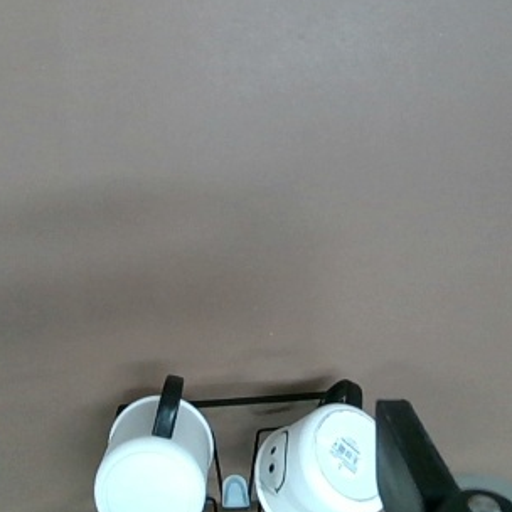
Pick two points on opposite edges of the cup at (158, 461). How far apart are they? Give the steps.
True span ≈ 8.4 cm
Edges: (107, 452), (208, 470)
Span in the image = √((208 - 107)² + (470 - 452)²) = 103 px
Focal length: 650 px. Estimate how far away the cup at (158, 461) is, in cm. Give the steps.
Depth = focal length · true span / span in the image = 650 · 8.4 / 103 = 53.0 cm
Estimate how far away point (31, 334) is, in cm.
64.0
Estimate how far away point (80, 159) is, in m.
0.617
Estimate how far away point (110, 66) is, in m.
0.605
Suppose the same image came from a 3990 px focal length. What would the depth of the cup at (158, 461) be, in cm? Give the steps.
Depth = focal length · true span / span in the image = 3990 · 8.4 / 103 = 325.4 cm
